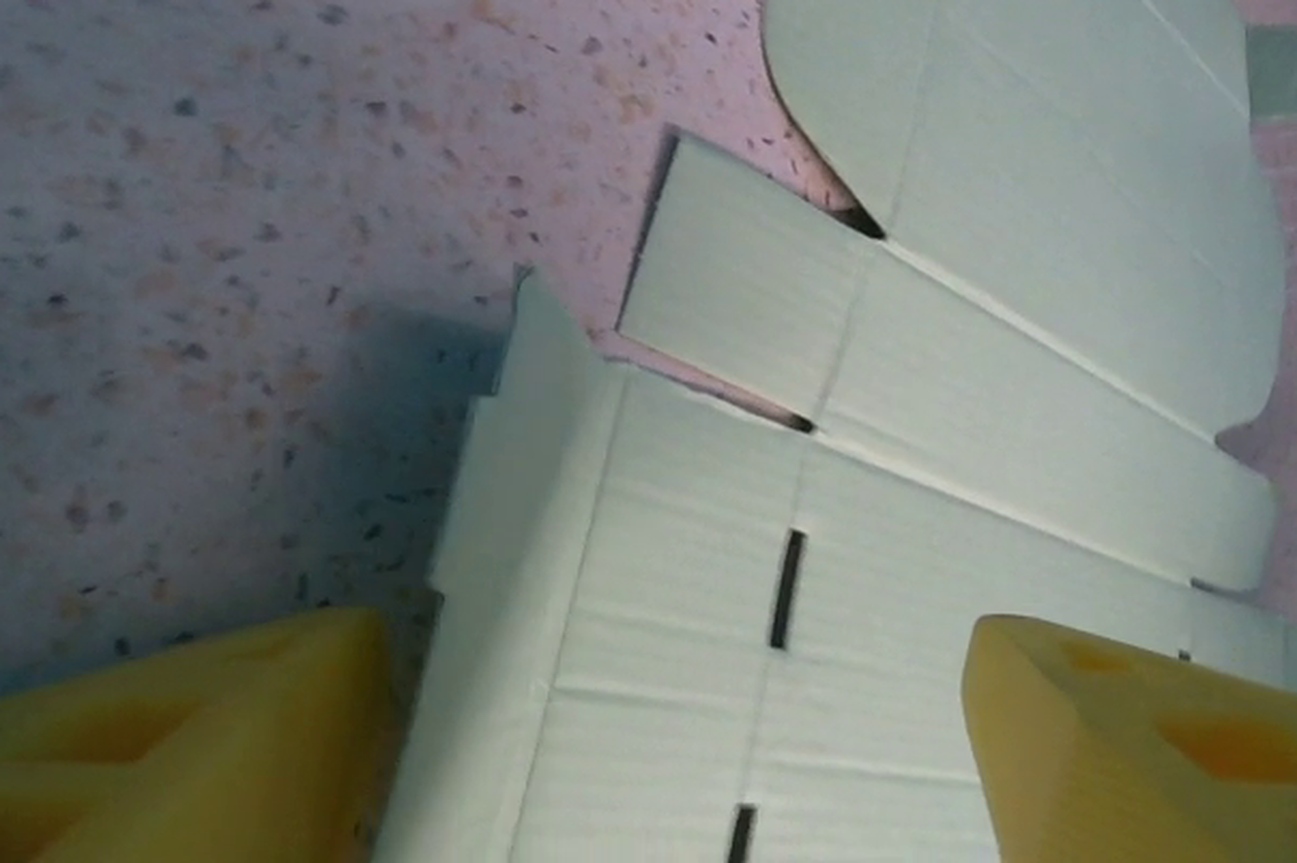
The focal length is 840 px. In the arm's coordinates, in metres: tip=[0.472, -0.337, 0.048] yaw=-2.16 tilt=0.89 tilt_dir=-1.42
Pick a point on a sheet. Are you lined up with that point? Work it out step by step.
Sheet: at (943, 477)
Where the gripper would land if it went straight down: (525, 604)
Offset right in the image ≈ 0.096 m
Offset up in the image ≈ 0.013 m
Image right, in the arm's axes = (cos(yaw), sin(yaw)) = (cos(-2.16), sin(-2.16)) = (-0.556, -0.831)
Image up, in the arm's axes = (-sin(yaw), cos(yaw)) = (0.831, -0.556)
Move = offset right * image right + offset up * image up = 0.096 * (-0.556, -0.831) + 0.013 * (0.831, -0.556) = (-0.043, -0.087) m
New position = tip + move = (0.472, -0.337) + (-0.043, -0.087) = (0.429, -0.424) m
Distance to move = sqrt((-0.043)^2 + (-0.087)^2) = 0.097 m
Lined up (within 0.02 m)? 0.097 >= 0.02, so no
